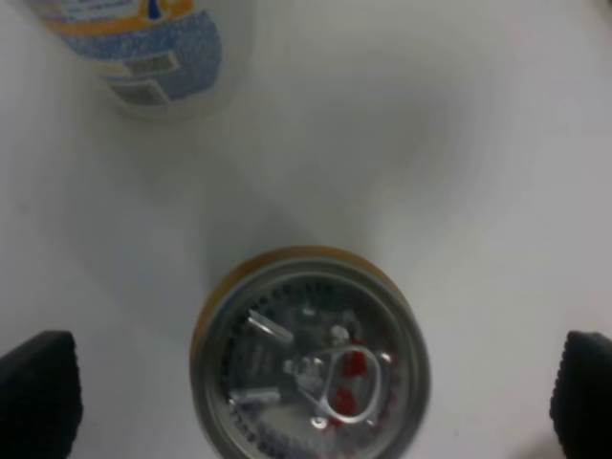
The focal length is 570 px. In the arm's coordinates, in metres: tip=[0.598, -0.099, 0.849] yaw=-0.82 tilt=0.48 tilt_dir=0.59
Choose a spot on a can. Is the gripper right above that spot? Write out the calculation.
Can: at (311, 367)
Where the gripper would land: (313, 363)
Error right in the image ≈ -0.001 m
Error up in the image ≈ -0.001 m
Image right, in the arm's axes = (cos(yaw), sin(yaw)) = (cos(-0.82), sin(-0.82)) = (0.682, -0.731)
Image up, in the arm's axes = (-sin(yaw), cos(yaw)) = (0.731, 0.682)
Move = error right · image right + error up · image up = -0.001 · (0.682, -0.731) + (-0.001) · (0.731, 0.682) = (-0.001, 0.000) m
Goal = tip + move = (0.598, -0.099) + (-0.001, 0.000) = (0.597, -0.099) m
Distance to move = √((-0.001)² + 0.000²) = 0.001 m
Lined up (within 0.02 m)? 0.001 < 0.02, so yes
